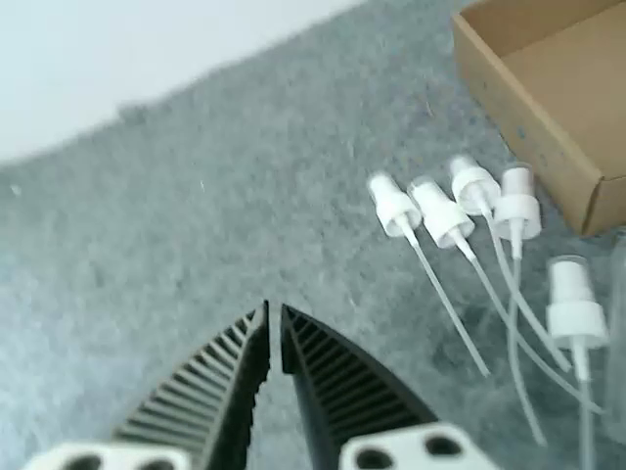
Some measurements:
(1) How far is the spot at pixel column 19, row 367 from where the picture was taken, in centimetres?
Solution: Approximately 35.4 cm.
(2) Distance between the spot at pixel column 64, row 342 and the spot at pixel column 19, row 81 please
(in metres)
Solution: 0.343 m
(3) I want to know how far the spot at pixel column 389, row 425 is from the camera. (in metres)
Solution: I'd say 0.081 m.
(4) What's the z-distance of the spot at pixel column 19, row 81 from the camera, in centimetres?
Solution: The depth is 51.3 cm.
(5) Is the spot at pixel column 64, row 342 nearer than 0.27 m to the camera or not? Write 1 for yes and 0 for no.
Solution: 0
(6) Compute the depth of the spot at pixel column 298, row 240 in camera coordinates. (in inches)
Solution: Its depth is about 12.3 in.
